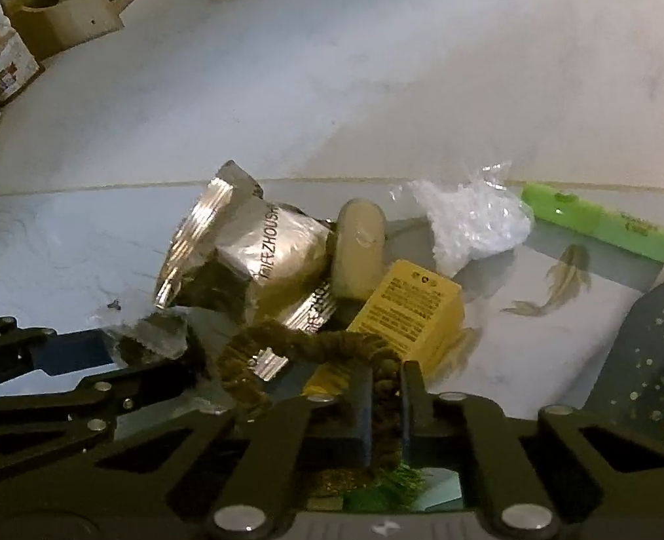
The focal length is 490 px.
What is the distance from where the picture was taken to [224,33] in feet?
1.482

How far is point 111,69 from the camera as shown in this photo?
50.3 centimetres

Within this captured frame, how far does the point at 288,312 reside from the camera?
0.216 m

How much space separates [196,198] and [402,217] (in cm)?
14.0

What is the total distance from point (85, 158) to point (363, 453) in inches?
15.99

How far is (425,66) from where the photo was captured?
322 millimetres

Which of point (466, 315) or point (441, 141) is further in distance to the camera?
point (441, 141)

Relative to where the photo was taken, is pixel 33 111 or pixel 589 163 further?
pixel 33 111

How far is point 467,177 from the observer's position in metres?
0.254

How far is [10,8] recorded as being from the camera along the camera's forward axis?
0.624m

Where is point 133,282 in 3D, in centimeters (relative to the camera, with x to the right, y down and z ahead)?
(-12.3, 0.8, 28.5)

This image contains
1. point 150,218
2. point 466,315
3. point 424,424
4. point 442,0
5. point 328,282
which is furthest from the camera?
point 442,0

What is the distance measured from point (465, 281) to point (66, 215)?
1.023 feet

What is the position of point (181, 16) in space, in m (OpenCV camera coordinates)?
(-0.193, -0.309, 0.530)

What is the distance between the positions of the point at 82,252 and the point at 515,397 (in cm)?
29.3

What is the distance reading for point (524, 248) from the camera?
0.219 metres

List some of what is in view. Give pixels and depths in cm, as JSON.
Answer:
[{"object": "white plastic bag", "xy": [471, 219], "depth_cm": 21.4}, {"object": "yellow carton", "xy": [409, 311], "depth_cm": 18.6}, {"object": "green strip", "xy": [599, 215], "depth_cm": 20.0}, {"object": "silver foil pouch", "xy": [252, 246], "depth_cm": 21.5}]

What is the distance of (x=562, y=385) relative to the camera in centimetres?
17.9
